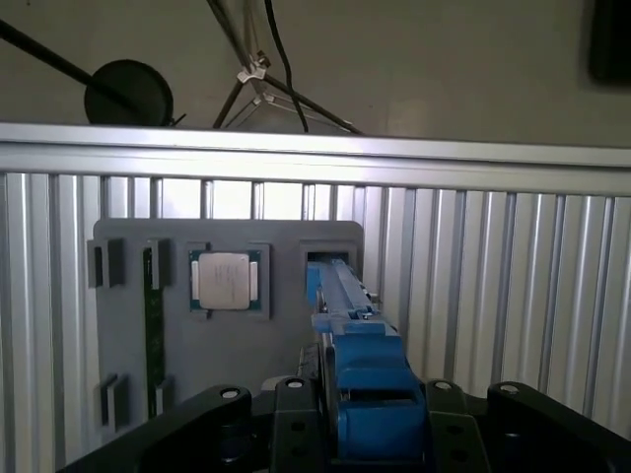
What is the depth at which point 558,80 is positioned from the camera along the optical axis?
1.12m

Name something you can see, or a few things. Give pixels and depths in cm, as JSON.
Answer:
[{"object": "disk", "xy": [360, 361], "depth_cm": 11.3}]

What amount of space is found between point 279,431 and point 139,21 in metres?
1.32

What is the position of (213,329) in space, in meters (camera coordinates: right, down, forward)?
(-0.078, 0.067, 0.300)

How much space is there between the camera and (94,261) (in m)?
0.28

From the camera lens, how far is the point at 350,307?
6.03 inches

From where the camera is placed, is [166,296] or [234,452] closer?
[234,452]

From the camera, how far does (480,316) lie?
0.32 metres

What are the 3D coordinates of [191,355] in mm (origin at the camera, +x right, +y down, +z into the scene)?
(-95, 88, 301)

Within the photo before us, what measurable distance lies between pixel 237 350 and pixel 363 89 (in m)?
0.99

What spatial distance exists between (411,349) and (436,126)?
947 millimetres

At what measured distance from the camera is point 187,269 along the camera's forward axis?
0.29m

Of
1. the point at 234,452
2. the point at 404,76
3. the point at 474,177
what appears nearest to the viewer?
the point at 234,452

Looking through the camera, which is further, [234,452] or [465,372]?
[465,372]

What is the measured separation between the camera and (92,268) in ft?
0.91

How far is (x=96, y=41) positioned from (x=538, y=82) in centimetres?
128.2

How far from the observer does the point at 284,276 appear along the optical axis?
300 millimetres

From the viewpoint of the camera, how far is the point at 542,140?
3.692 feet
